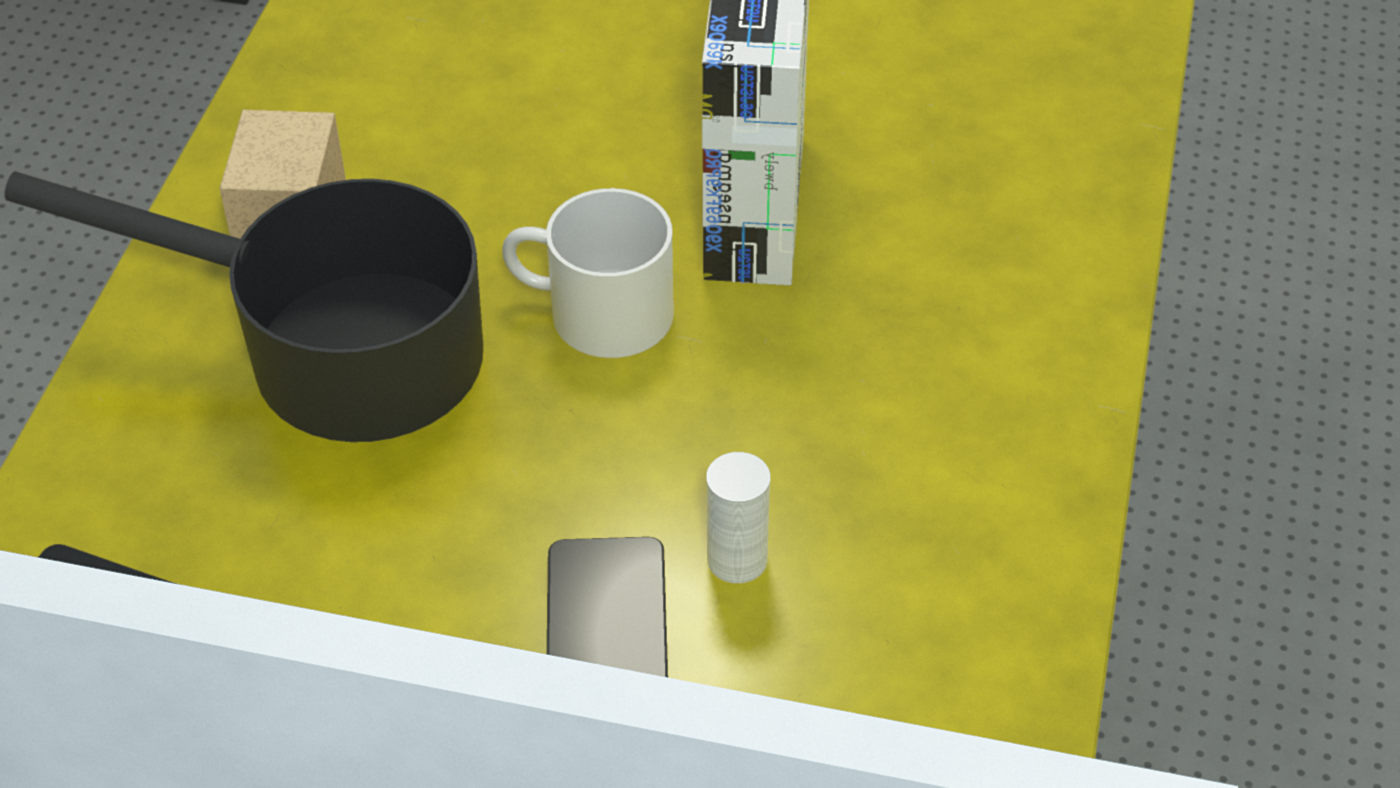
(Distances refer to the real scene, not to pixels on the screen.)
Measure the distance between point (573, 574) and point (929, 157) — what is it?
491 mm

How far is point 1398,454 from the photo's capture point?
7.837 ft

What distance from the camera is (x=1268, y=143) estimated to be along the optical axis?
272.3cm

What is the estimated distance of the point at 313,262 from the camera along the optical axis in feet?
5.31

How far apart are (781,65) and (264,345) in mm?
397

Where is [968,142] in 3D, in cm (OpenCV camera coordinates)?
(21.2, -19.9, 174.5)

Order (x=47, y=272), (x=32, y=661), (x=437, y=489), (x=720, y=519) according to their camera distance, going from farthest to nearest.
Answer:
(x=47, y=272), (x=437, y=489), (x=720, y=519), (x=32, y=661)

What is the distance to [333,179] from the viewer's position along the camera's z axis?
5.482 feet

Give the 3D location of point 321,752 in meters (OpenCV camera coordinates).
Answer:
(-0.128, 0.121, 0.744)

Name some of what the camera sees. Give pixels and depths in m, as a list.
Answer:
- mug (604,246): 1.628 m
- cylinder (737,517): 1.406 m

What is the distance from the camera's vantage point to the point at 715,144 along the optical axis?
154.2 centimetres

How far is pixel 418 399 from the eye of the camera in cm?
152.5

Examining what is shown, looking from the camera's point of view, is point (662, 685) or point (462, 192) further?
point (462, 192)

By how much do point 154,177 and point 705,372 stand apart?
1.32 metres

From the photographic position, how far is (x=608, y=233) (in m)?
1.62

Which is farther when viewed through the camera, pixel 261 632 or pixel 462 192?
pixel 462 192

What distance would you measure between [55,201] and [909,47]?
701 mm

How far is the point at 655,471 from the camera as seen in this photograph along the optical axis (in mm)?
1521
